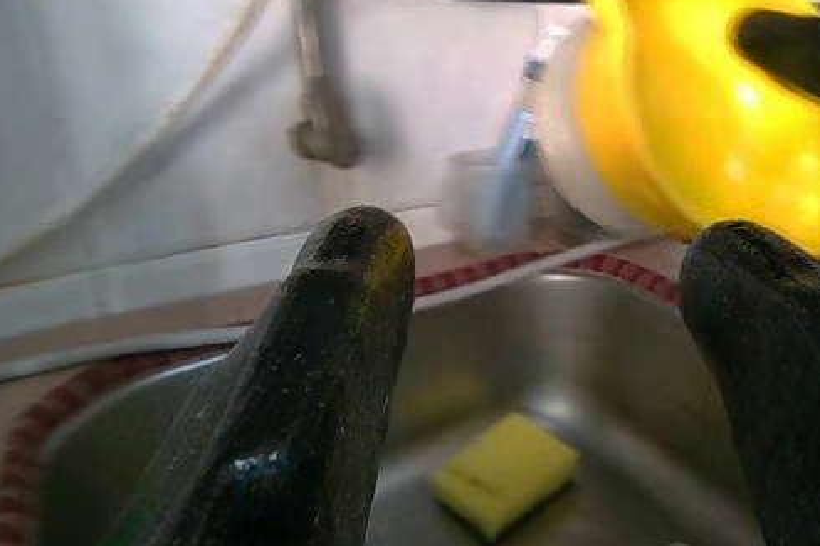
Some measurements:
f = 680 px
### How wide does the yellow sponge measure? A rough figure will do. Tell me briefly.
97 millimeters

### Estimate the real-world distance between the yellow sponge and the bowl. A rough figure will do. Answer in a sentence.
That's roughly 351 millimeters.

### What's the distance to the bowl from the camera position? A rough figure will do. Tell me briefly.
258 millimeters from the camera.

